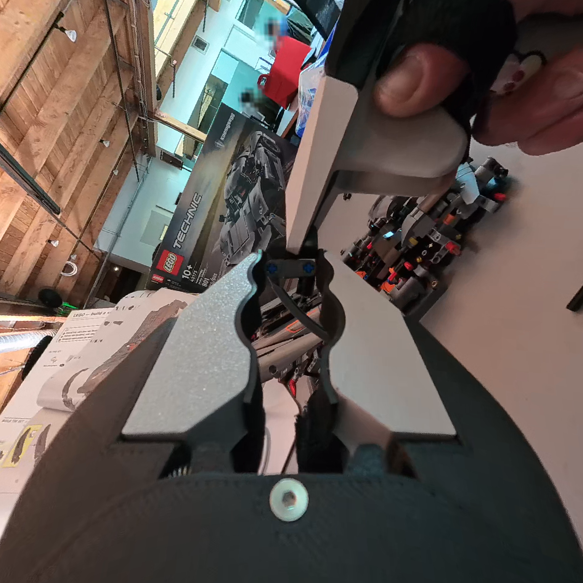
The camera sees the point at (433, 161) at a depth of 0.115m.
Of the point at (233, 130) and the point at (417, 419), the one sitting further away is the point at (233, 130).
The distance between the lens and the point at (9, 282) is 4.707m.
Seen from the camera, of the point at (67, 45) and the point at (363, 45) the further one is the point at (67, 45).
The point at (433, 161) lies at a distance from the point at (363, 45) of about 0.046m.
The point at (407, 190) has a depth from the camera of 0.143m.
